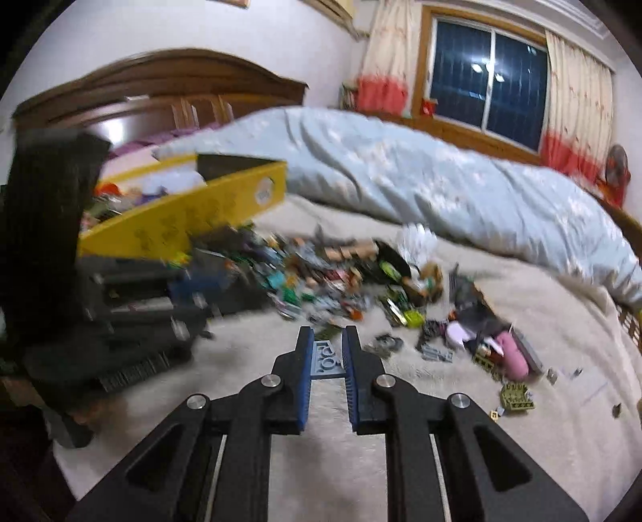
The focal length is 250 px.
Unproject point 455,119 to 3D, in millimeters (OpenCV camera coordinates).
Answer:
(1372, -1598, 1995)

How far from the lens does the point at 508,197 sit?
431 mm

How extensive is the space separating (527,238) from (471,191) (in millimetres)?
162

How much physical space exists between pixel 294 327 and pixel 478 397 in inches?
7.14

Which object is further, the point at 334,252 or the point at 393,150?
the point at 393,150

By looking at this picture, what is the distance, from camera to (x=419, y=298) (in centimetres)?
25.1

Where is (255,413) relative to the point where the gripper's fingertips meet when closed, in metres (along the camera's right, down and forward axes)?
(-0.022, 0.006, -0.069)

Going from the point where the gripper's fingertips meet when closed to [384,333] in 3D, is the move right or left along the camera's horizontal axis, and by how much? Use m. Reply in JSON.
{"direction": "right", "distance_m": 0.054}

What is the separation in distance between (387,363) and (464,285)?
175 mm

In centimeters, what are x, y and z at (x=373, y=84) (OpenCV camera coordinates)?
(46.0, -182.6, 190.0)

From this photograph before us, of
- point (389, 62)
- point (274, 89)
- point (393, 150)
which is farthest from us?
point (389, 62)

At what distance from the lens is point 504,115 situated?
1.669m

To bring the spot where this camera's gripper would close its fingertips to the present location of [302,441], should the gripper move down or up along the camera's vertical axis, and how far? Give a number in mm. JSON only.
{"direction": "down", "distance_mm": 76}

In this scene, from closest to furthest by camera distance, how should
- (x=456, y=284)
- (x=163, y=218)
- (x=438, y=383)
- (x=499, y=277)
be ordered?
(x=438, y=383), (x=163, y=218), (x=456, y=284), (x=499, y=277)

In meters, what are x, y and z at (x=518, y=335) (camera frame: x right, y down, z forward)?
(0.207, 0.071, 0.198)

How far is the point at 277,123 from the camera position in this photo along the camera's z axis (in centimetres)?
80.4

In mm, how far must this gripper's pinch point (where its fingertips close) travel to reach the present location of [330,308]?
116

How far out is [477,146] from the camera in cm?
164.9

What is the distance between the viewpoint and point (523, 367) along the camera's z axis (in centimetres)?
16.9

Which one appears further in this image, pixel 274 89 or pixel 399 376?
pixel 274 89

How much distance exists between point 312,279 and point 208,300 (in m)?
0.164

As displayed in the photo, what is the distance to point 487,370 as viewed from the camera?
0.186 m

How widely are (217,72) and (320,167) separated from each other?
1213 mm

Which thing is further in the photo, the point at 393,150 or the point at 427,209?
the point at 393,150

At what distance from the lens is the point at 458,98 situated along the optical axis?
1868 mm

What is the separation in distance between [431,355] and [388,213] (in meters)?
0.327

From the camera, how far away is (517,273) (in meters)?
0.340
